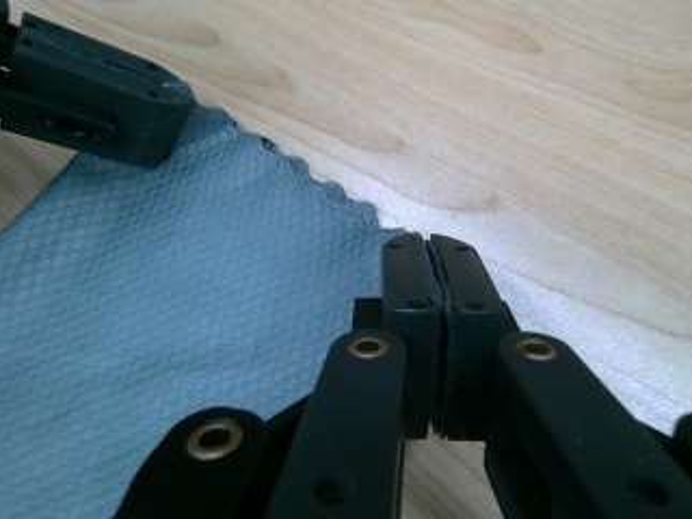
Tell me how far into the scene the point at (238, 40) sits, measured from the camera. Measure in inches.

6.8 inches

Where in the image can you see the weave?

(145, 325)

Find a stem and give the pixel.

Not in this picture

